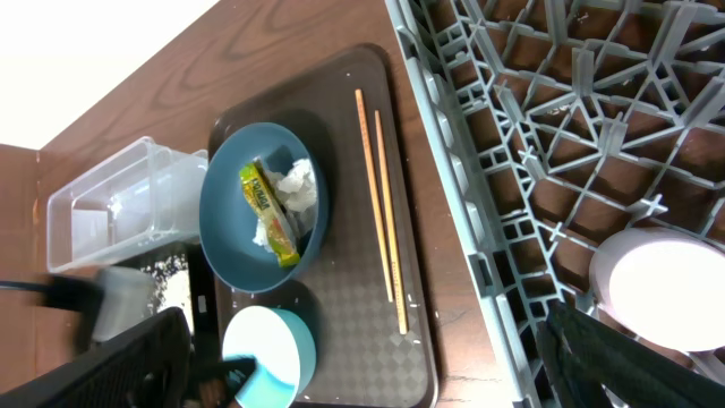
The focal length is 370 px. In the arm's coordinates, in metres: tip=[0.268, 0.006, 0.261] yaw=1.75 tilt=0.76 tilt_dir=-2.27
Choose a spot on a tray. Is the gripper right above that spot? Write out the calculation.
Tray: pixel (376, 366)
Where the gripper would land: (511, 279)
Gap right in the picture ≈ -0.143 m
Gap up in the picture ≈ -0.099 m
Picture right, in the arm's axes = (cos(yaw), sin(yaw)) = (cos(1.75), sin(1.75)) = (-0.178, 0.984)
Picture up, in the arm's axes = (-sin(yaw), cos(yaw)) = (-0.984, -0.178)
Move = gap right × picture right + gap up × picture up = -0.143 × (-0.178, 0.984) + (-0.099) × (-0.984, -0.178) = (0.123, -0.123) m
Target = tip + move = (0.268, 0.006) + (0.123, -0.123) = (0.391, -0.117) m
Distance to move = √(0.123² + (-0.123)²) = 0.174 m
Lined up (within 0.02 m)? 0.174 ≥ 0.02, so no
